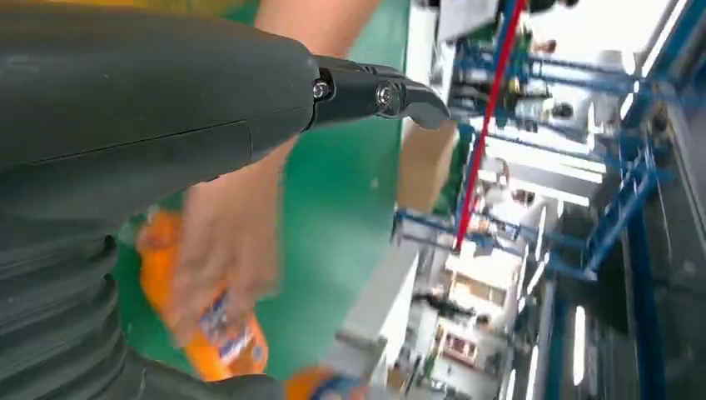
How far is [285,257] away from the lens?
0.567 metres

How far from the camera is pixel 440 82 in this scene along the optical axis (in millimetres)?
1133
